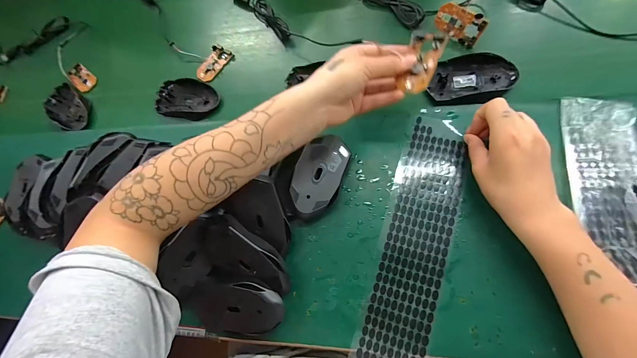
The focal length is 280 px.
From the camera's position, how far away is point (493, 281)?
0.315 m

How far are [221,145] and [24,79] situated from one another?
64.5 cm

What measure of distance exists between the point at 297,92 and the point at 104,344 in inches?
9.38

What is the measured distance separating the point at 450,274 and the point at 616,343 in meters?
0.135

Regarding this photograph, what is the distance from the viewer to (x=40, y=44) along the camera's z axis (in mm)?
584

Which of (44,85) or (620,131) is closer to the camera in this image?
(620,131)

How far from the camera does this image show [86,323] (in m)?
0.176

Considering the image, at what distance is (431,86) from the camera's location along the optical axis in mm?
393

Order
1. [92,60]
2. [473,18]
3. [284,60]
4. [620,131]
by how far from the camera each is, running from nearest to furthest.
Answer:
[620,131]
[473,18]
[284,60]
[92,60]

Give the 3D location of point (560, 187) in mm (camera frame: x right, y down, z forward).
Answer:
(284, 10, 326)

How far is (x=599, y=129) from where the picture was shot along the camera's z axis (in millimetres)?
319

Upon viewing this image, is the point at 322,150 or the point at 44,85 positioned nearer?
the point at 322,150

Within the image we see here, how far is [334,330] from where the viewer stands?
12.85 inches

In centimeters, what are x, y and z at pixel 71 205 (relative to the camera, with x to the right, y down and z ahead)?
(-32.1, 3.4, 36.2)

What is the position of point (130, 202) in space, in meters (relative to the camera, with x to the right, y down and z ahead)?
(-0.165, 0.021, 0.245)

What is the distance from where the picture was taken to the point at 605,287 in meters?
0.241

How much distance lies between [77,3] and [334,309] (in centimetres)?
91.9

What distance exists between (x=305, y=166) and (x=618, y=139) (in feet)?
1.153

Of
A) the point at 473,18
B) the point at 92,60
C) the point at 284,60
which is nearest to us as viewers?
the point at 473,18

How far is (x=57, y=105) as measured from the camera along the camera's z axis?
51.9cm

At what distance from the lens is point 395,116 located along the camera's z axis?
1.279 ft

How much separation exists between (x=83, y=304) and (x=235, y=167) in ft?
0.485

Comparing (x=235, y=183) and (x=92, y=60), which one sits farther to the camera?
(x=92, y=60)
